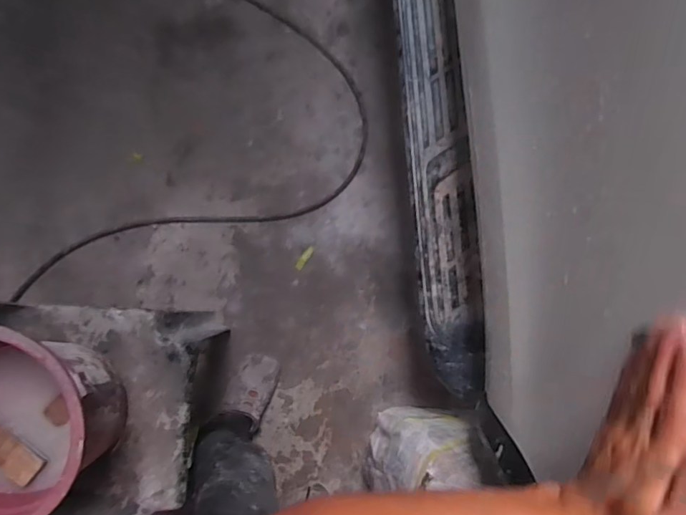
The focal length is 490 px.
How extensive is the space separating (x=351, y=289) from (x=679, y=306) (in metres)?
1.062

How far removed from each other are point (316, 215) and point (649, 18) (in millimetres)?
1058

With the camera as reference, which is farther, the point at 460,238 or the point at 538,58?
the point at 460,238

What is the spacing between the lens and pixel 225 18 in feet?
4.770

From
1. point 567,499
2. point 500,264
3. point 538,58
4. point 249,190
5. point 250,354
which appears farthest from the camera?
point 249,190

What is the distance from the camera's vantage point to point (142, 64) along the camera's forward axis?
141.7cm

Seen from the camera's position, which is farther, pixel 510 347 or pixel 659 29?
pixel 510 347

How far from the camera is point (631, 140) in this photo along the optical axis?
1.320 feet

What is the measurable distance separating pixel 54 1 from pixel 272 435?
1.328 metres

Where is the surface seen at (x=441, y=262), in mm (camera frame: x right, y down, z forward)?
(183, 14, 924)

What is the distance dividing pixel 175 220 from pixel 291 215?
12.31 inches

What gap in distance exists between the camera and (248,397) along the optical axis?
4.052 feet

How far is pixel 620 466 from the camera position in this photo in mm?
325

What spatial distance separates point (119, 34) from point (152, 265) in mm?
643

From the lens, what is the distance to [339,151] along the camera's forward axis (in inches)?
56.26

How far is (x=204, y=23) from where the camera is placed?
57.02 inches

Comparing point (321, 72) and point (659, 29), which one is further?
point (321, 72)

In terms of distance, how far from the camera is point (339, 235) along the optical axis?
4.588ft

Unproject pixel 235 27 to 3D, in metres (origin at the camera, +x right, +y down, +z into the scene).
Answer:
(-0.297, -0.623, 1.451)

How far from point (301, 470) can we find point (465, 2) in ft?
3.693

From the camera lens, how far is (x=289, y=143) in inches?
56.26

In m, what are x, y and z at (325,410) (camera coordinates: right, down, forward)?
(-0.049, 0.429, 1.317)

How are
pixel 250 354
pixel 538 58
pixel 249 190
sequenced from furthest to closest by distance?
pixel 249 190 → pixel 250 354 → pixel 538 58
